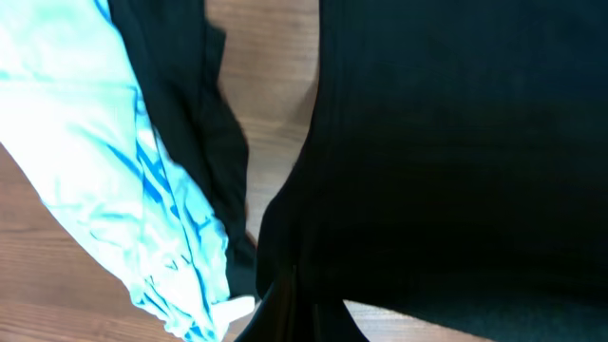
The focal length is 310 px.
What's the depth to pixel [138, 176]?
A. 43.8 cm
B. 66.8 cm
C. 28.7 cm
C
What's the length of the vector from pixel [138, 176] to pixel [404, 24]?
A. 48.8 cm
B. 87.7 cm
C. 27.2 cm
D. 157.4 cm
C
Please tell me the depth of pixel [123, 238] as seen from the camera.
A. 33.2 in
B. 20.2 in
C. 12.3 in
C
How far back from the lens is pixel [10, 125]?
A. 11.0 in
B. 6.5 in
A
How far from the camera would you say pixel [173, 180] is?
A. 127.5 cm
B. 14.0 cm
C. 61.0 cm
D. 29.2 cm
D
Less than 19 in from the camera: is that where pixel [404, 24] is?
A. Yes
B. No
A
